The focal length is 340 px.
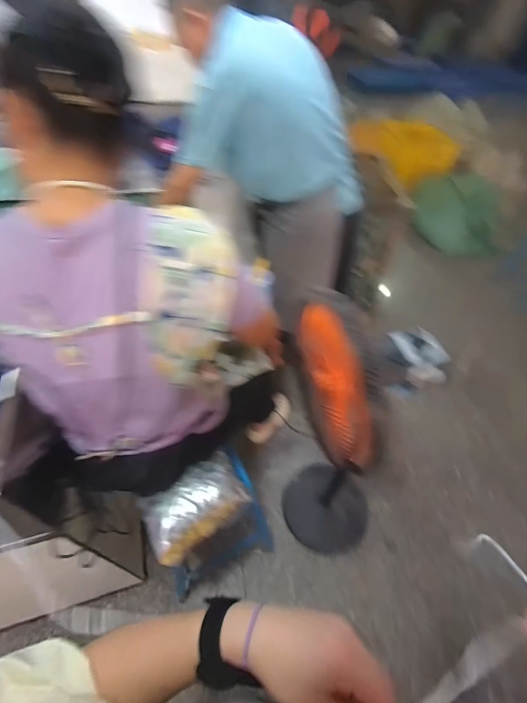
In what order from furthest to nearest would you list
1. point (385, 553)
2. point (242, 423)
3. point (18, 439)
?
point (242, 423), point (385, 553), point (18, 439)

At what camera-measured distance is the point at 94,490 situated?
76.7cm

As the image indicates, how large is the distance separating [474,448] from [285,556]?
0.94 m

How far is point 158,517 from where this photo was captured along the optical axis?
0.73m

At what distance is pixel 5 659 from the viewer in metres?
0.29

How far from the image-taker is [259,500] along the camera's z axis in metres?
1.40

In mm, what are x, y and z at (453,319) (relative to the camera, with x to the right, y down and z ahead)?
(1114, -185, 1967)

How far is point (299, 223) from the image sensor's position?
1.21m

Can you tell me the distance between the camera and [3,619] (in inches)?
44.11

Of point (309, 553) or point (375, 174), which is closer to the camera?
point (309, 553)

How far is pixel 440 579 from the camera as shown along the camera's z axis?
3.952 feet

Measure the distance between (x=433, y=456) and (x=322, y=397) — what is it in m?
1.18

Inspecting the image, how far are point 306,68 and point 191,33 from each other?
38.3 centimetres

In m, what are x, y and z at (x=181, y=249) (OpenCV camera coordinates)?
(-0.114, -0.141, 0.466)

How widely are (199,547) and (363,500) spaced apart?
0.66m

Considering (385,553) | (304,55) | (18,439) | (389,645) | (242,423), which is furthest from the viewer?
(242,423)

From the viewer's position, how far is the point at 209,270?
19.17 inches

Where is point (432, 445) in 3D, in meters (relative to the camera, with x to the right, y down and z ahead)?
(0.766, 0.425, 1.520)

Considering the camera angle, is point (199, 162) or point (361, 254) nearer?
point (199, 162)

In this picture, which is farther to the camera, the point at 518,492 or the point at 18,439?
the point at 518,492

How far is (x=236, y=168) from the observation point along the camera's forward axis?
106.0 centimetres

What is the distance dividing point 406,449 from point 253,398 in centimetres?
71.9

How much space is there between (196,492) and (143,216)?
0.60m
